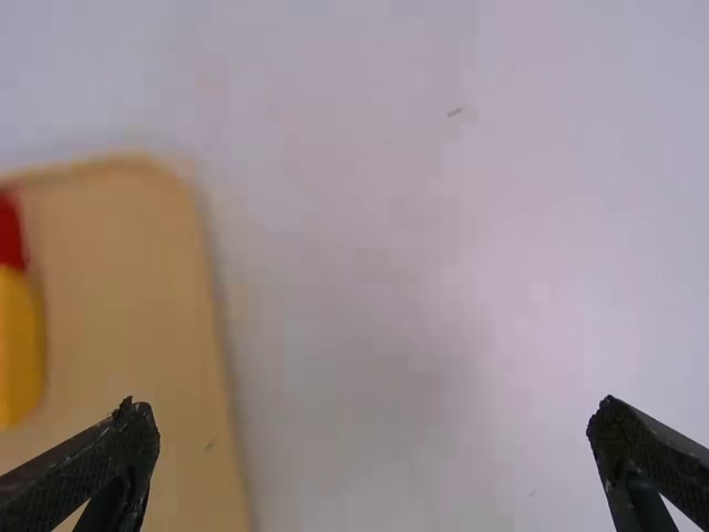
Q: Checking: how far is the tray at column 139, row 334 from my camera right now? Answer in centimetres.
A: 18.8 centimetres
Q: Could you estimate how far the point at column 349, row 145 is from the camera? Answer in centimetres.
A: 19.1 centimetres
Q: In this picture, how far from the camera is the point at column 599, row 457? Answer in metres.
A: 0.092 metres
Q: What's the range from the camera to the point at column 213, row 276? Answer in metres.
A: 0.188 metres
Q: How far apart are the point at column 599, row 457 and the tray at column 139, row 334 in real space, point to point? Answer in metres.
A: 0.178 metres
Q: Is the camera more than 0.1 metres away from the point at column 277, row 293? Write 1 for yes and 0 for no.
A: 1
